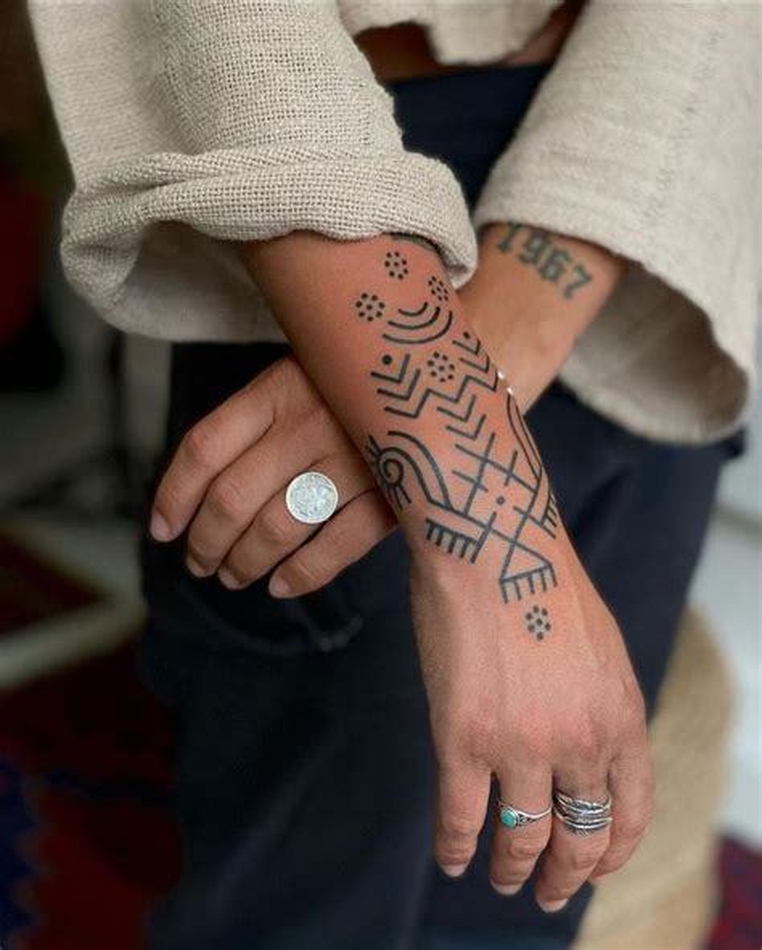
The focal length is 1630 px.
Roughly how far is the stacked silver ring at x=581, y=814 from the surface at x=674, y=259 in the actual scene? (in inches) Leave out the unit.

8.7

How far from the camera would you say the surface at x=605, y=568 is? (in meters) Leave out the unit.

0.764

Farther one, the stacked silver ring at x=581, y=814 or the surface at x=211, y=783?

surface at x=211, y=783

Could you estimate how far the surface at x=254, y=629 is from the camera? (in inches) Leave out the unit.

27.0

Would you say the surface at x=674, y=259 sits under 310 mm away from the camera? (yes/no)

no

